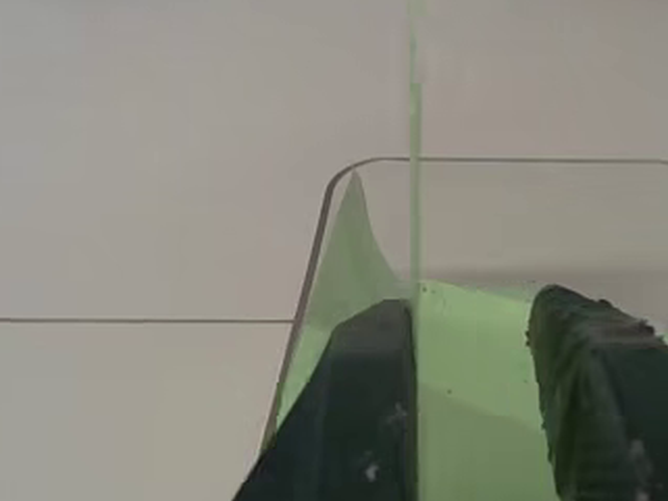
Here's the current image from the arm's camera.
- the point at x=637, y=335 or the point at x=175, y=341 farther away: point at x=175, y=341
- Euclidean the point at x=367, y=235–the point at x=140, y=298 (m): 0.078
- the point at x=406, y=352 distance from viewpoint (m): 0.077
- which farther the point at x=367, y=235 vs the point at x=623, y=350: point at x=367, y=235
